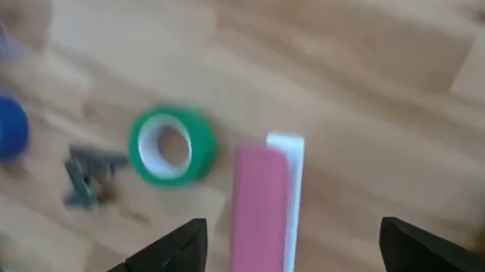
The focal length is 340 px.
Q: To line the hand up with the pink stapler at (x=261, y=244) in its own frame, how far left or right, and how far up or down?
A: The alignment correction needed for the pink stapler at (x=261, y=244) in the tool frame is 1.4 cm left and 4.8 cm down.
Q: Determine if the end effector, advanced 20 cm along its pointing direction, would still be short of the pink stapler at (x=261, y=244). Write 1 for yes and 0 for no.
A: 0
